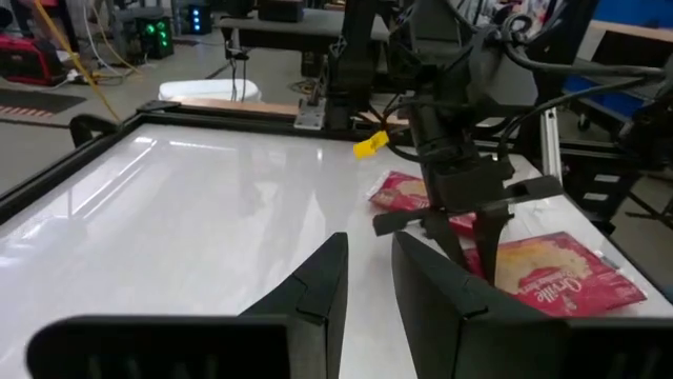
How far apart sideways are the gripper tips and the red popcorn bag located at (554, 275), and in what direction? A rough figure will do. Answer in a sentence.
The arm's lateral step to align the jaws with the red popcorn bag located at (554, 275) is 216 millimetres right.
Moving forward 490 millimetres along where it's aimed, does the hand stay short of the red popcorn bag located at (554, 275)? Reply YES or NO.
NO
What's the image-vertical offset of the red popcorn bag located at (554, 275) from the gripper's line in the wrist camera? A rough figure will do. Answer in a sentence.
On the wrist cam picture, the red popcorn bag located at (554, 275) is away from where the fingers aim, vertically, by 148 millimetres down.
